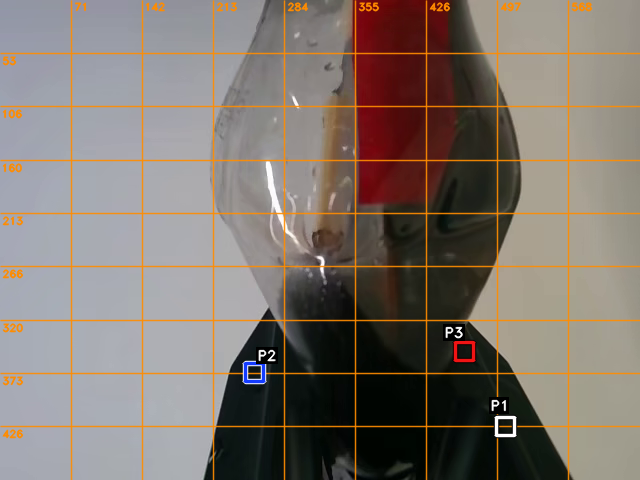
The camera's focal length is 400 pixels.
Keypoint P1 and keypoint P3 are 0.6 inches apart.
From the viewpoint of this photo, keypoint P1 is 2.4 inches away.
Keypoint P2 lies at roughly 2.6 inches from the camera.
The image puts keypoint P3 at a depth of 2.9 inches.
